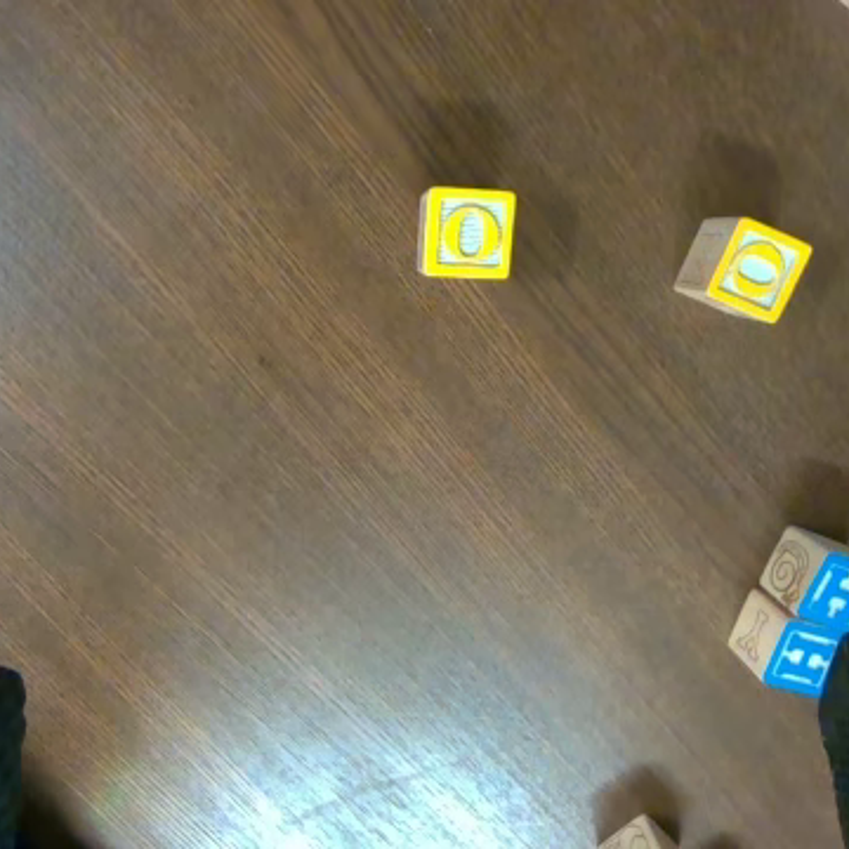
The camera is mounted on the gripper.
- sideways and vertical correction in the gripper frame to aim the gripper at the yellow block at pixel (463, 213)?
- Move the gripper 23mm right and 22mm up.
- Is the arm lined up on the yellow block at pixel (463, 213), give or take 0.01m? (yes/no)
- No.
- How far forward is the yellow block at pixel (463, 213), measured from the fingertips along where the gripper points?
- Around 201mm to go.
